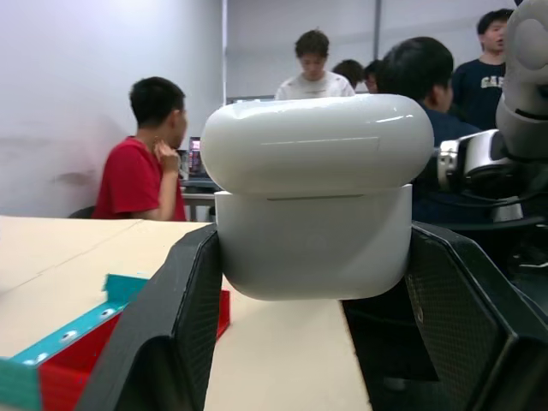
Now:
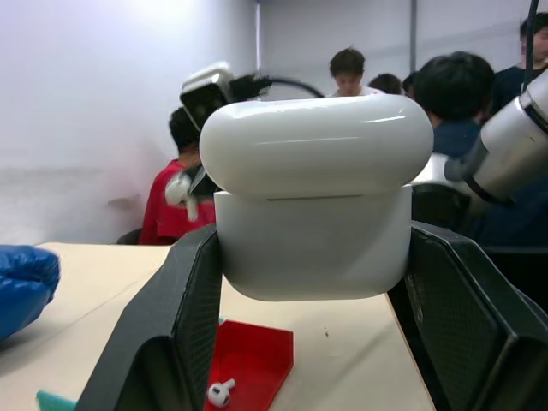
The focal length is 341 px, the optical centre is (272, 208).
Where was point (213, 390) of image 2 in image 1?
hidden
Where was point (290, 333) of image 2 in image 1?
[228, 291]
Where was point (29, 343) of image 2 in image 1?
out of view
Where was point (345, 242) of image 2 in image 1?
moved
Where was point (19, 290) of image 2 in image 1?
out of view
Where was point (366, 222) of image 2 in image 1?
moved
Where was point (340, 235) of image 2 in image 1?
moved
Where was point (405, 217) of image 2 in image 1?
on the gripper
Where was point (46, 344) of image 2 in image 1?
out of view
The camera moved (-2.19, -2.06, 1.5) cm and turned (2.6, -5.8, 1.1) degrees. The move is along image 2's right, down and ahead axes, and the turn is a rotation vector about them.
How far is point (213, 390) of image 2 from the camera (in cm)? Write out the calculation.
In image 1: hidden, so can't triangulate
Depth by eye ~ 27.9 cm
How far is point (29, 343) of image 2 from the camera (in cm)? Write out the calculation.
In image 1: out of view, so can't triangulate
Depth by eye ~ 39.3 cm
